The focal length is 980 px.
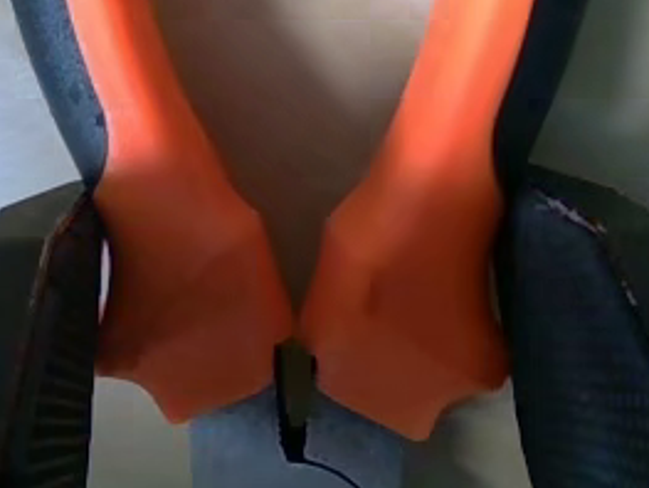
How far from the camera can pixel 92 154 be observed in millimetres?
90

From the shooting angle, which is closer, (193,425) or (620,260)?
(620,260)

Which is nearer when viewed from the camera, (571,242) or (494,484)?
(571,242)

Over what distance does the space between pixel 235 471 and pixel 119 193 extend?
31 millimetres

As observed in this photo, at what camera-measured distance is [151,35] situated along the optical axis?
88mm

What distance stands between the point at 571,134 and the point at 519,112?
1.5cm

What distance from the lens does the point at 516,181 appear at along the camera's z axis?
0.09 m

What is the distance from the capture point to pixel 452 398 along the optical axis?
0.316ft

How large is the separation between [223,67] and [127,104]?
0.058 feet

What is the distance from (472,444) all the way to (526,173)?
3.0 cm

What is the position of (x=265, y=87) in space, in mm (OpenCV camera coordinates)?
(-6, -17, 101)

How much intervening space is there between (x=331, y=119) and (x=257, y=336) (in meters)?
0.02

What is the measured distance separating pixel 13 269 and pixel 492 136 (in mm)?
43

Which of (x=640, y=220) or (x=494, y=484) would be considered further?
(x=494, y=484)

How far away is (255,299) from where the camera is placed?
0.303 feet

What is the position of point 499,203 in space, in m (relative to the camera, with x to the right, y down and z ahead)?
(0.016, -0.004, 0.092)

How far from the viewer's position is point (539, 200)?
87 mm

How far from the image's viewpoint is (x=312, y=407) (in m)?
0.10

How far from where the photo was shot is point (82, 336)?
83 mm

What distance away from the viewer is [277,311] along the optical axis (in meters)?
0.09

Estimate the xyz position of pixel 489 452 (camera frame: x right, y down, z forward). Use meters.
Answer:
(0.016, 0.021, 0.104)
